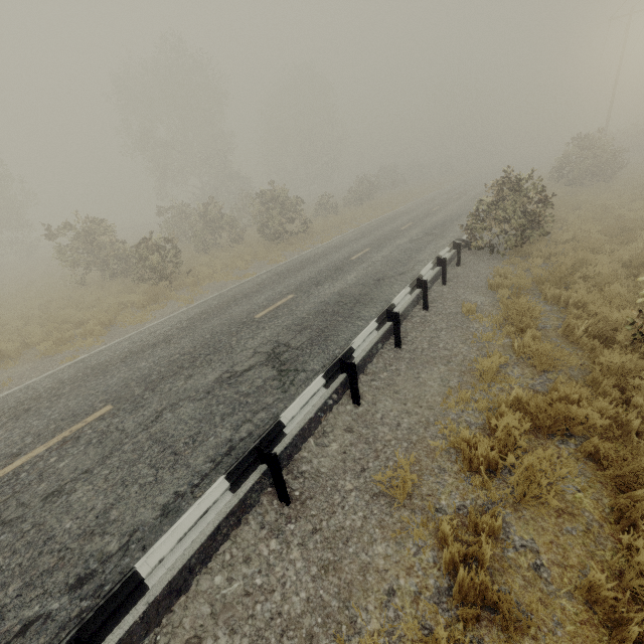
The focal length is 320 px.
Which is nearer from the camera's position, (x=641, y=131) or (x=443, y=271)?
(x=443, y=271)

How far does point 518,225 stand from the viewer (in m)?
10.6

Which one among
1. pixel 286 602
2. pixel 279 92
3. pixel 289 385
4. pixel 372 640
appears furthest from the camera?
pixel 279 92

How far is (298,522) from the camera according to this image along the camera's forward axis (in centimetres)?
383

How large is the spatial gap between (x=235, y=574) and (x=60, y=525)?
2411 millimetres

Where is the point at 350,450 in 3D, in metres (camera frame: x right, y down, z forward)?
(0.42, 1.86, 4.68)

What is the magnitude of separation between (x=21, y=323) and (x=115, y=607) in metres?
14.0

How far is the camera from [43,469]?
4.90m

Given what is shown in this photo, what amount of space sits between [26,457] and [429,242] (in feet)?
47.3

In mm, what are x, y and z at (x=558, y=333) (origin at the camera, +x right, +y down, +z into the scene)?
(4927, 241, 6695)

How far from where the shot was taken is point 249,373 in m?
6.55

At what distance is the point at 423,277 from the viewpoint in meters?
8.96

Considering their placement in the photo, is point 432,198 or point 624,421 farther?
point 432,198

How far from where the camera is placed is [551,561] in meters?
3.12

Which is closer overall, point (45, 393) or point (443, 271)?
point (45, 393)

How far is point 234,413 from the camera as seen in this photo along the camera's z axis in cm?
552

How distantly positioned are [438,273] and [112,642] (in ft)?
35.2

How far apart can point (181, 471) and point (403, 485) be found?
303cm

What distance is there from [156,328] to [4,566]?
688 centimetres

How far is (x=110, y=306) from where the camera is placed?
13852mm

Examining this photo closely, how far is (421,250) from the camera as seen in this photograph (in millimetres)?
13320

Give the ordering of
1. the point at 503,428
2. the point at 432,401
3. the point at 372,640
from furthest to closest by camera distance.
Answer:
the point at 432,401 > the point at 503,428 > the point at 372,640
